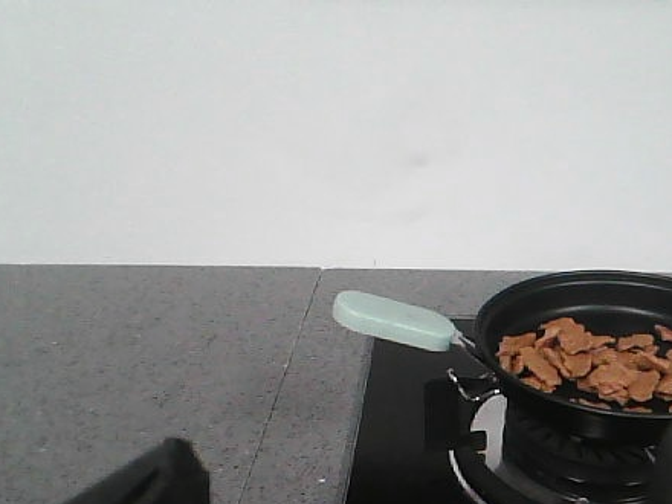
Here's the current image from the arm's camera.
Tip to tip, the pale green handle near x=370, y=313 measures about 6.4 centimeters.
